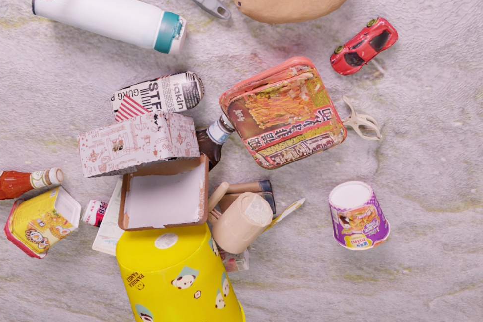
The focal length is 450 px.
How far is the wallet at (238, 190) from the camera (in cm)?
93.3
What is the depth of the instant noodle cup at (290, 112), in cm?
75.7
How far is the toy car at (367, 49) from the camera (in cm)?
70.4
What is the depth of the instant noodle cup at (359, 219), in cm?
88.3
